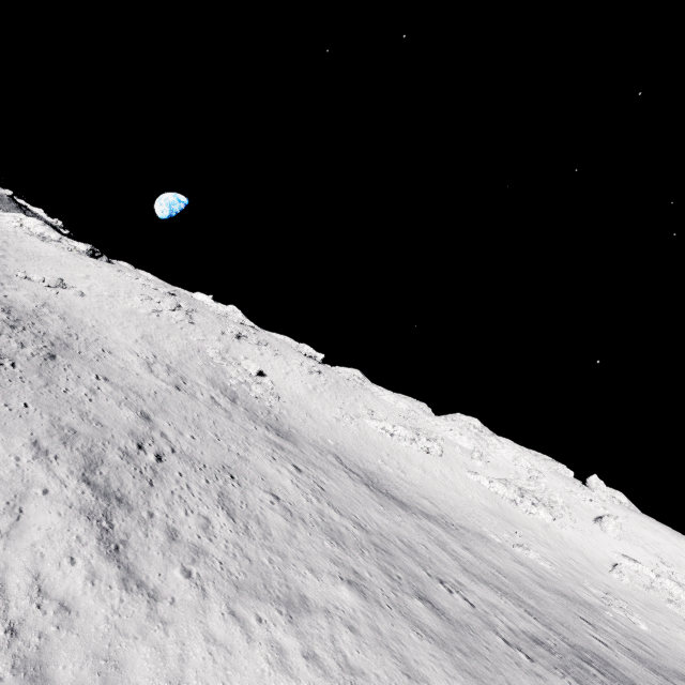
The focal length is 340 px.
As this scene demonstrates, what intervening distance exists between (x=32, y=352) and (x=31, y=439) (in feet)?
28.7

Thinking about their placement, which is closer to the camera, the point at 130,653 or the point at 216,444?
the point at 130,653

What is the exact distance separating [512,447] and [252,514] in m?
60.2

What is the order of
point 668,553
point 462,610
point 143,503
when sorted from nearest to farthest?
point 143,503 → point 462,610 → point 668,553

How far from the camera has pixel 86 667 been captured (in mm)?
7250

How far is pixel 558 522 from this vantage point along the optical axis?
44438 mm

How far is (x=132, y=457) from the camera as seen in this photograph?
14742 mm

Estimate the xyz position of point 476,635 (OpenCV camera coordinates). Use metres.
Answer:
(5.79, 12.62, 14.77)

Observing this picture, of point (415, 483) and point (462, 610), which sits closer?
point (462, 610)

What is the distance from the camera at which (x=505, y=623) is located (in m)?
17.1

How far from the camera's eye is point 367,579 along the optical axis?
15070mm

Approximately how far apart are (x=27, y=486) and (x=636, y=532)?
67.0 meters

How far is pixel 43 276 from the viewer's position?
35.1 metres

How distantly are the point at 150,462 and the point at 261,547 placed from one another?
20.1 feet

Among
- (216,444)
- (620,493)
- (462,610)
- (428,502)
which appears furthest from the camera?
(620,493)

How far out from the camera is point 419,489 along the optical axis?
37.8 m

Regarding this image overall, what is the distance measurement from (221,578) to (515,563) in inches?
1161

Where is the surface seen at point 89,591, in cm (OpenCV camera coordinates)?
(-644, 633, 871)

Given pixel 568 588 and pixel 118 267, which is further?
pixel 118 267

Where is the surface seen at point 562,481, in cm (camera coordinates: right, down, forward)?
(3652, 2302, 5688)

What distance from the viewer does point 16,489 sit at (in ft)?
33.7

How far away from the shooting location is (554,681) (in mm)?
14008

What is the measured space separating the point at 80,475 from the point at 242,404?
812 inches
